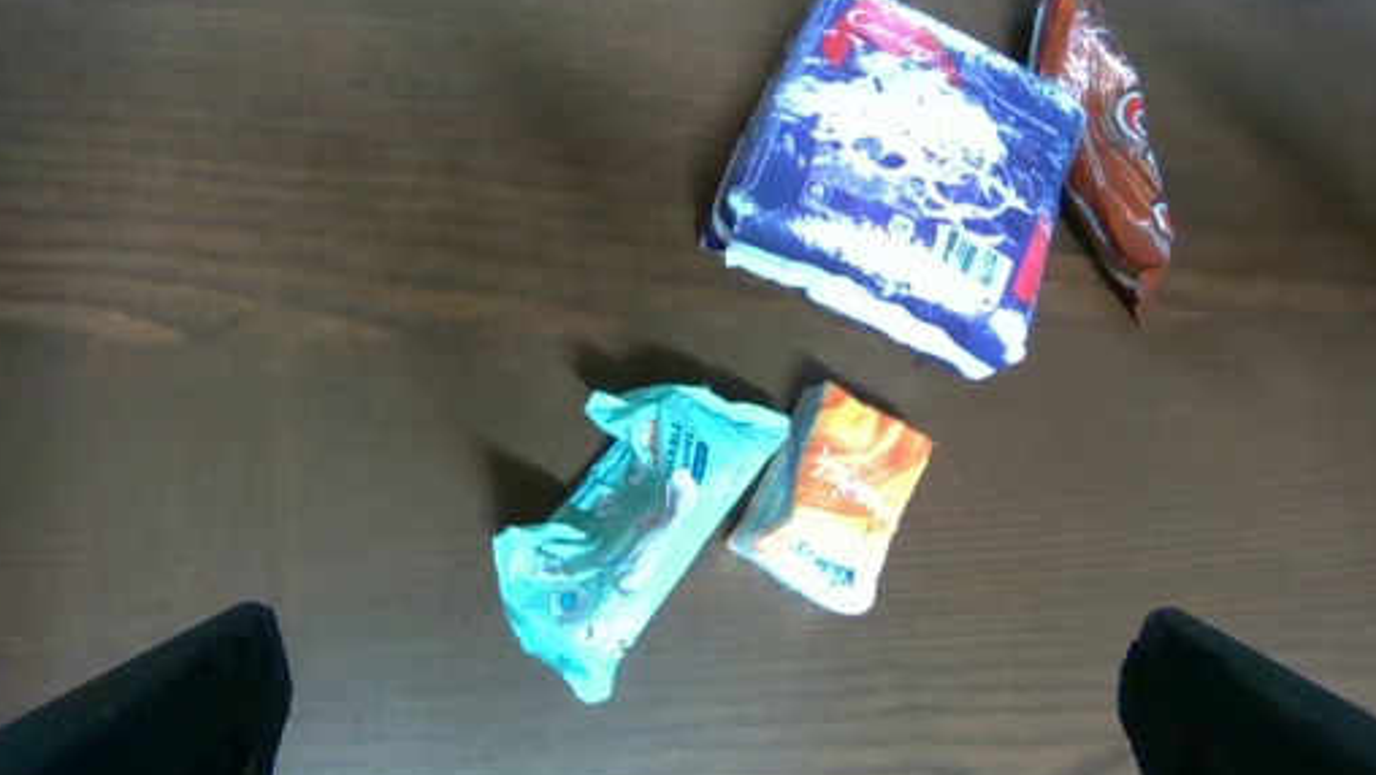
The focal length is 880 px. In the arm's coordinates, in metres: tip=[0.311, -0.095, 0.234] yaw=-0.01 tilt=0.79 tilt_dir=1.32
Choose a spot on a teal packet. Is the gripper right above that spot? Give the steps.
Teal packet: pixel (594, 564)
Where the gripper would land: (549, 630)
Gap right in the image ~ 0.014 m
Gap up in the image ~ 0.021 m
Image right, in the arm's axes = (cos(yaw), sin(yaw)) = (cos(-0.01), sin(-0.01)) = (1.000, -0.010)
Image up, in the arm's axes = (-sin(yaw), cos(yaw)) = (0.010, 1.000)
Move = gap right * image right + gap up * image up = 0.014 * (1.000, -0.010) + 0.021 * (0.010, 1.000) = (0.014, 0.021) m
Target = tip + move = (0.311, -0.095) + (0.014, 0.021) = (0.325, -0.074) m
Length of the move = sqrt(0.014**2 + 0.021**2) = 0.025 m
Lined up (within 0.02 m)? 0.025 >= 0.02, so no
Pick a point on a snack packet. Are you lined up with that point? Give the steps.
Snack packet: pixel (816, 529)
Where the gripper would land: (549, 630)
Gap right in the image ~ 0.094 m
Gap up in the image ~ 0.036 m
Image right, in the arm's axes = (cos(yaw), sin(yaw)) = (cos(-0.01), sin(-0.01)) = (1.000, -0.010)
Image up, in the arm's axes = (-sin(yaw), cos(yaw)) = (0.010, 1.000)
Move = gap right * image right + gap up * image up = 0.094 * (1.000, -0.010) + 0.036 * (0.010, 1.000) = (0.094, 0.035) m
Target = tip + move = (0.311, -0.095) + (0.094, 0.035) = (0.405, -0.060) m
Length of the move = sqrt(0.094**2 + 0.035**2) = 0.100 m
Lined up (within 0.02 m)? 0.100 >= 0.02, so no
